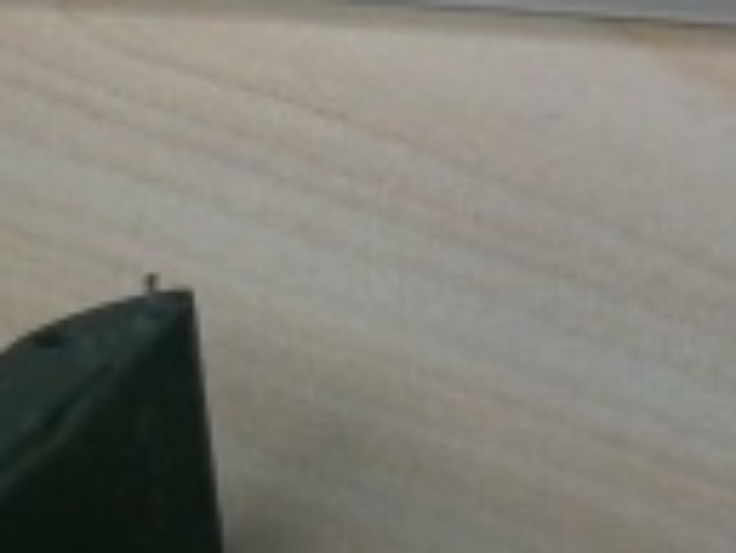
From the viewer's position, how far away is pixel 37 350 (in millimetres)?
80

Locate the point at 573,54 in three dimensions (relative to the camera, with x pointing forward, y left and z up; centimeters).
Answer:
(12.2, -2.0, 2.2)

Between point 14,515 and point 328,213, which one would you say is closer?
point 14,515

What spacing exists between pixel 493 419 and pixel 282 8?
5.1 cm

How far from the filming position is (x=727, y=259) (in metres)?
0.108

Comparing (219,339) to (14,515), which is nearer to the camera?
(14,515)

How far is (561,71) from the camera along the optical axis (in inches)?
4.76

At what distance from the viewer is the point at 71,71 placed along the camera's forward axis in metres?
0.132

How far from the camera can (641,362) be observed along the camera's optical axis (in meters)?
0.105

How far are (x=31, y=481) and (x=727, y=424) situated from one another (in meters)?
0.057

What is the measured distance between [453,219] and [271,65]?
0.026 metres

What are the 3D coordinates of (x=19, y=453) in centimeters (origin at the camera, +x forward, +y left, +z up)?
(7.0, 1.7, -0.9)

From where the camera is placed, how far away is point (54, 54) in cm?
13.4

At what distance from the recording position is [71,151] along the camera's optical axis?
0.128 m

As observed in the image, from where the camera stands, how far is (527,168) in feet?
0.383

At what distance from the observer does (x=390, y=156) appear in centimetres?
12.0

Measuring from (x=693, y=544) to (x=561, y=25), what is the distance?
5.4cm

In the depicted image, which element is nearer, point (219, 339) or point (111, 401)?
point (111, 401)

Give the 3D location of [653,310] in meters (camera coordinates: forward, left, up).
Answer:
(0.107, -0.025, -0.003)
